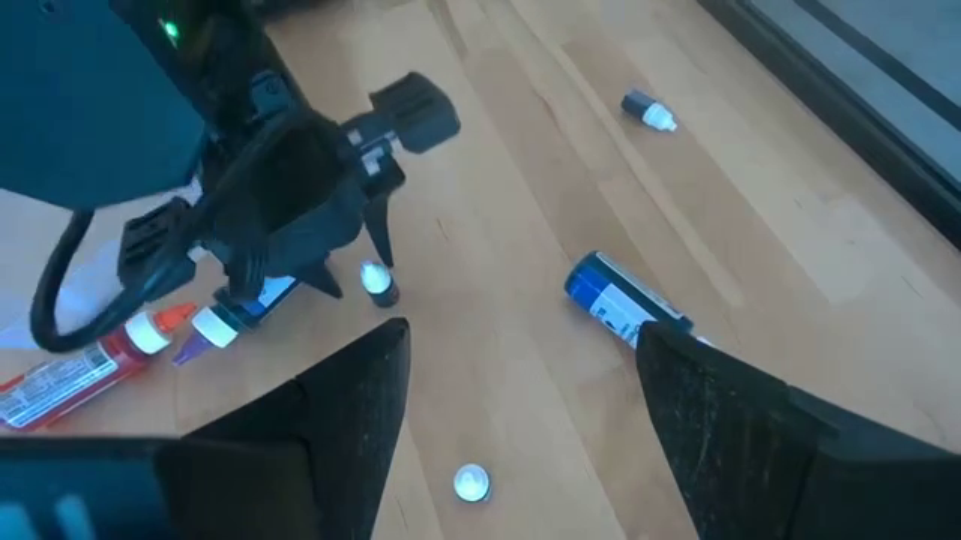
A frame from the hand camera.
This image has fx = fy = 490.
Between the white cap at x=472, y=480 and the red bottle, my fingertips are closest to the white cap.
